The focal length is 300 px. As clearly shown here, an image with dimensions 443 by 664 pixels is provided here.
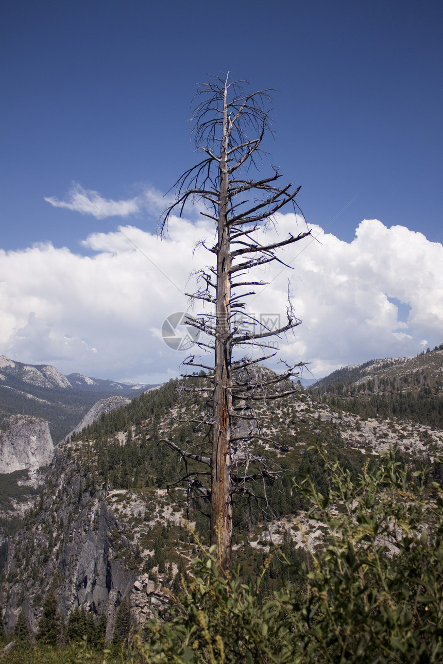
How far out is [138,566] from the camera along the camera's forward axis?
168 feet

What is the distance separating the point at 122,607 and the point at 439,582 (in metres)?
54.0

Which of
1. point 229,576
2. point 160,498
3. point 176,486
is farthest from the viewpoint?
point 160,498

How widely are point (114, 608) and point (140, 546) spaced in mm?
10840

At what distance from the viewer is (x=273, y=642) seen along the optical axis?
2.48 metres

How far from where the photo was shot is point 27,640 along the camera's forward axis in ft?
132

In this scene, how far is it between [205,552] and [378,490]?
4.95 feet

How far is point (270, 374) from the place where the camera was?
6.44 metres

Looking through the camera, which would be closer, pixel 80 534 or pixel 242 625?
pixel 242 625

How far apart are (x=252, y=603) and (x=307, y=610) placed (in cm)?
43

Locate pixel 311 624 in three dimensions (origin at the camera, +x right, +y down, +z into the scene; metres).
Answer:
(0.87, 2.81, 2.90)

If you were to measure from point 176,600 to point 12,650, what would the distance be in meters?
40.6

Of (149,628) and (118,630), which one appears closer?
(149,628)

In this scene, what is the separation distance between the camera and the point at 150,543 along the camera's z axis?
55750 mm

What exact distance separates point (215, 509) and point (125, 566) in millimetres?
64752

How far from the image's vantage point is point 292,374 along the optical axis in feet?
18.5

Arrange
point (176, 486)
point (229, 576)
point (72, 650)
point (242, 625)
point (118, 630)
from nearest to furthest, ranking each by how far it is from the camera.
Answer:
point (242, 625), point (229, 576), point (72, 650), point (176, 486), point (118, 630)

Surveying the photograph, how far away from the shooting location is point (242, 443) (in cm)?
639

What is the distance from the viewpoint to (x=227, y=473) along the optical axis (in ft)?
17.0

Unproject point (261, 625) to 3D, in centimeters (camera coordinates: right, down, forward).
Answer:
(26, 192, 197)

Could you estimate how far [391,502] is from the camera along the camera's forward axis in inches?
93.5

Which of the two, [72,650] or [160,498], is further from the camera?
[160,498]

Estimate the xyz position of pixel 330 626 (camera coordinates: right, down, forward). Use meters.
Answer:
(0.67, 1.80, 1.84)
